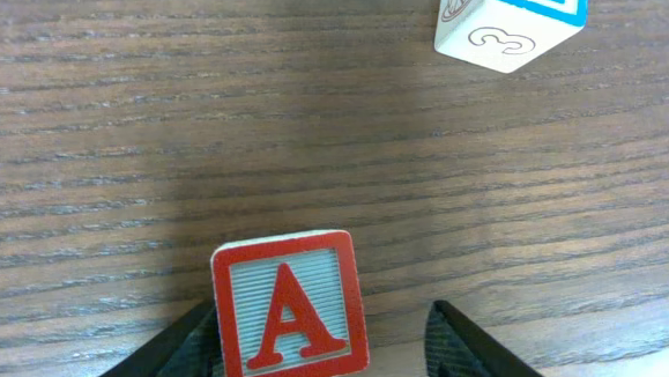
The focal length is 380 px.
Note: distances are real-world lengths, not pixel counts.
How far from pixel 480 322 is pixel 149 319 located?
97mm

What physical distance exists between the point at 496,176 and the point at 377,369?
0.235 ft

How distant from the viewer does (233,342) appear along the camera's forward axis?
7.3cm

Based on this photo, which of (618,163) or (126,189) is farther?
(618,163)

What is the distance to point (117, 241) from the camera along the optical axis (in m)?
0.097

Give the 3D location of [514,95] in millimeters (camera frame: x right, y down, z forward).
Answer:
(62, -32, 131)

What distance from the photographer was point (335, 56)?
0.117 m

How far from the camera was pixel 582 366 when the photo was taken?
0.410ft

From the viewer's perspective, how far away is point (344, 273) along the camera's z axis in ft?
0.260

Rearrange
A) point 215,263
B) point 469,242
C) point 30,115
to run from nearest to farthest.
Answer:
point 215,263 → point 30,115 → point 469,242

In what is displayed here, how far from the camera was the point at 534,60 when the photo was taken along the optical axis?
134 mm

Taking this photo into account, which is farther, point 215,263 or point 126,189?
point 126,189

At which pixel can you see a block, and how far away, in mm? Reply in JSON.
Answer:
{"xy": [288, 311], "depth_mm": 76}

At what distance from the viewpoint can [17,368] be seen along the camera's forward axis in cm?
8.9

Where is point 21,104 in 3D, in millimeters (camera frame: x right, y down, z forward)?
(-83, -22, 95)

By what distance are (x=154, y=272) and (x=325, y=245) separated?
0.051 meters

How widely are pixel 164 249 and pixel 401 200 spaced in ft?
0.229

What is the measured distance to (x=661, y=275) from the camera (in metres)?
0.136
